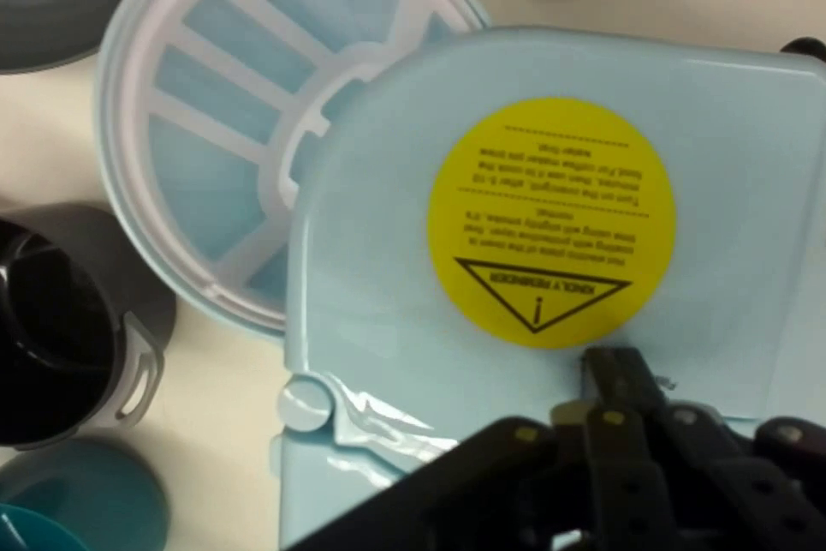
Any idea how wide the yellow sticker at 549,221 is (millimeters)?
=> About 65 mm.
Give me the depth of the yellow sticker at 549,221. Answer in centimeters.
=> About 16.4 cm.
